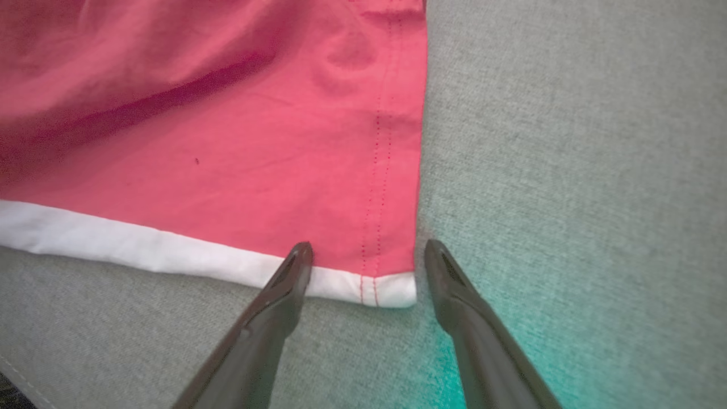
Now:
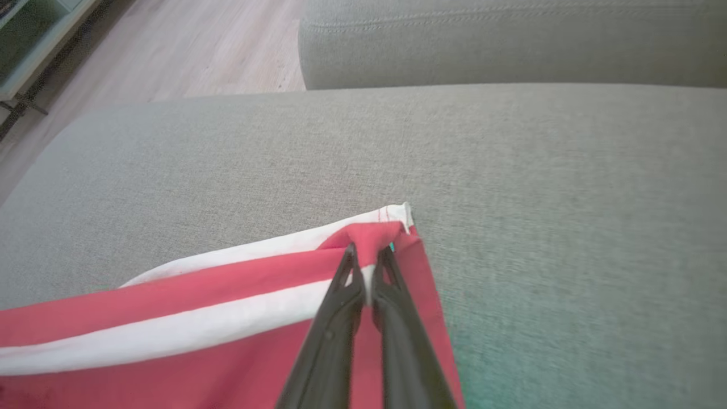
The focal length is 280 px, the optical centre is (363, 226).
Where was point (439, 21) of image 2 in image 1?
out of view
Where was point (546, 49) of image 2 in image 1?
out of view
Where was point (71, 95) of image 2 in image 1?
out of view
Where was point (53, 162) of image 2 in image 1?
out of view
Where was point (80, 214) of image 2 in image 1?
out of view
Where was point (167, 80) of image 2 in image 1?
out of view
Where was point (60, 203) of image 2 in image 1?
out of view
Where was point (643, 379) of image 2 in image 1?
out of view
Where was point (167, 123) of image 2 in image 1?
out of view
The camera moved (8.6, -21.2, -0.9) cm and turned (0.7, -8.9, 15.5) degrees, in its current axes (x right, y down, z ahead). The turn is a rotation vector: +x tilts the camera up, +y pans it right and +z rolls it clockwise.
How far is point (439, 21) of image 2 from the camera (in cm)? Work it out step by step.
Match in image 1: out of view, so can't triangulate
Estimated depth ≈ 32.1 cm
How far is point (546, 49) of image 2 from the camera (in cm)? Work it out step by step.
Match in image 1: out of view, so can't triangulate
Estimated depth ≈ 30.1 cm
